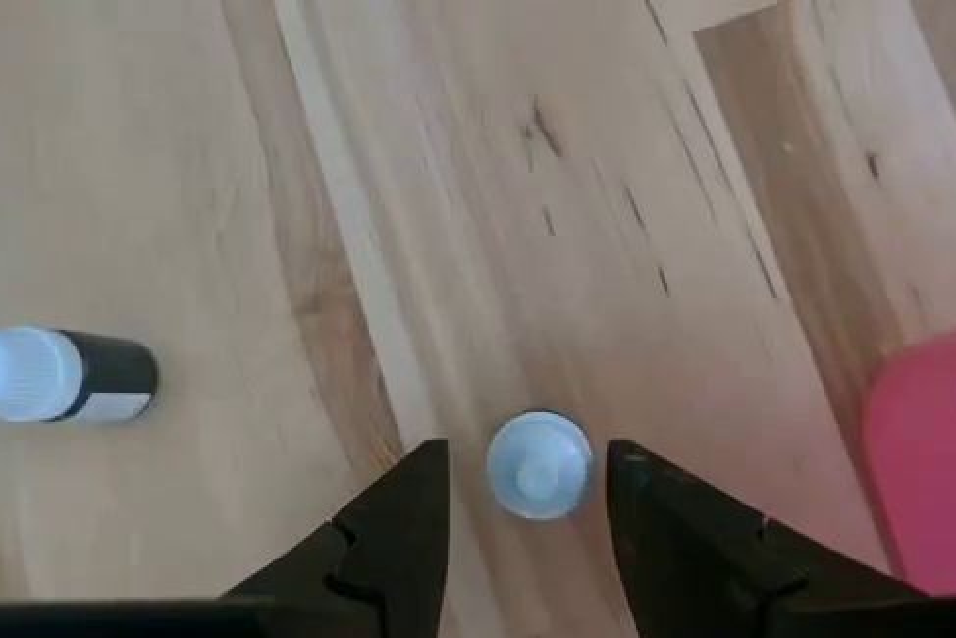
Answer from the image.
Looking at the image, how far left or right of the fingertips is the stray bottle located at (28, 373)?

Left 9.0 centimeters.

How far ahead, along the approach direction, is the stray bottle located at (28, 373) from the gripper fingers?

0.8 centimeters.

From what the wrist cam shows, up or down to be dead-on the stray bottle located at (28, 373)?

Up.

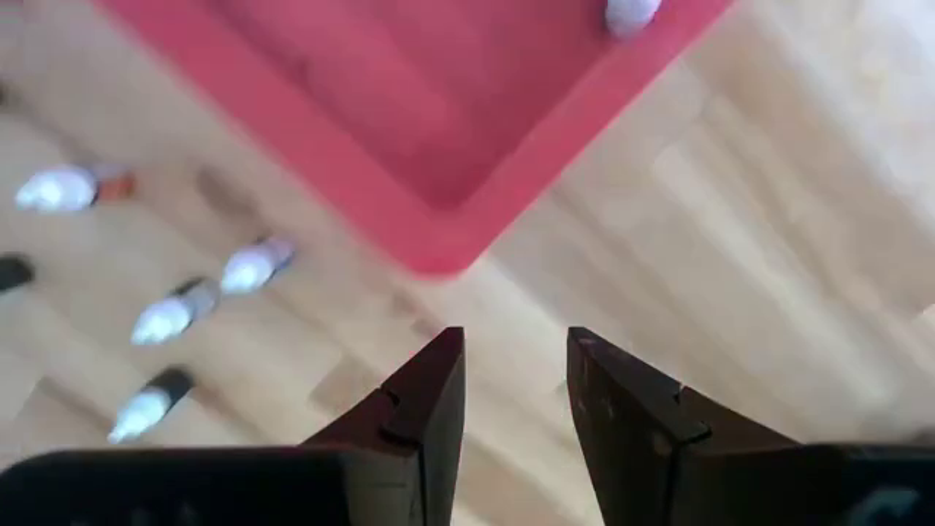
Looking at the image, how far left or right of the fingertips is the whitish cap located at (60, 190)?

Left 18.4 centimeters.

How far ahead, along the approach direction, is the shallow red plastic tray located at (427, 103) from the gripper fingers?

13.7 centimeters.

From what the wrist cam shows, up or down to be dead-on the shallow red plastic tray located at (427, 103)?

Up.

